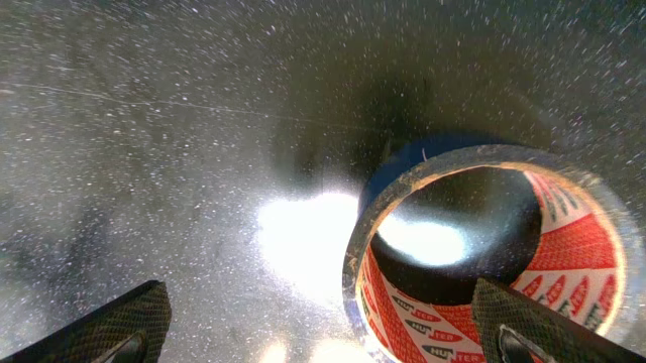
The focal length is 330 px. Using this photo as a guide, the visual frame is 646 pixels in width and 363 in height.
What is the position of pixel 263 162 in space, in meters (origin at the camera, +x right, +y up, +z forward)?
(-0.029, 0.011, 0.167)

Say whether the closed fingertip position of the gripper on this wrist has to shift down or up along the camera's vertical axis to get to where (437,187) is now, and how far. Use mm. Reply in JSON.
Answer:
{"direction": "up", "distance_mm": 29}

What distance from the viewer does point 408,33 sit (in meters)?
0.141

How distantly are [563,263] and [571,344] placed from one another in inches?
2.97

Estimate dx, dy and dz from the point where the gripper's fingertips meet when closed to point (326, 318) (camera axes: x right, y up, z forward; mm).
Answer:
(3, -41, 77)

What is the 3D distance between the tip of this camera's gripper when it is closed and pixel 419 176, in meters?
0.044

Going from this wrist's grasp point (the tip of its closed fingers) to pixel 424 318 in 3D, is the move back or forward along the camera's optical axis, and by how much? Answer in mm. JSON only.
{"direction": "forward", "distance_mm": 49}

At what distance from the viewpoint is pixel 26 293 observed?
0.718 feet

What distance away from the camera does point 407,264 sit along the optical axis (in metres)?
0.162

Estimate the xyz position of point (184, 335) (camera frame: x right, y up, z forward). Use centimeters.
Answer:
(-8.3, -9.1, 19.9)

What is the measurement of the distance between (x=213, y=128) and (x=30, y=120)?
11.7 centimetres

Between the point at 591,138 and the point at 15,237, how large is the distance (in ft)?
1.055

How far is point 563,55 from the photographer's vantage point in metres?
0.131

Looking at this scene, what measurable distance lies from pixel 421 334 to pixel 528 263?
2.36 inches

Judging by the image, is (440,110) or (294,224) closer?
(440,110)

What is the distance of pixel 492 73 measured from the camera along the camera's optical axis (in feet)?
0.452

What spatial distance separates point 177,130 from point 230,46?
0.170 ft

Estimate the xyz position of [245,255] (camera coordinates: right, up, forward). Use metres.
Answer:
(-0.041, -0.038, 0.179)

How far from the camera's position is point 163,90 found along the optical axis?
0.170 m

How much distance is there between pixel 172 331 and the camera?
7.87 inches

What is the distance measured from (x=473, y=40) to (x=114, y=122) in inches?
7.23

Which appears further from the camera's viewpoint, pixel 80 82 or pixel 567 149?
pixel 80 82

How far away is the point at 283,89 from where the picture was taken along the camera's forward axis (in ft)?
0.516

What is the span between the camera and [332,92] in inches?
6.02

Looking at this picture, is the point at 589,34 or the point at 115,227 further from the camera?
the point at 115,227
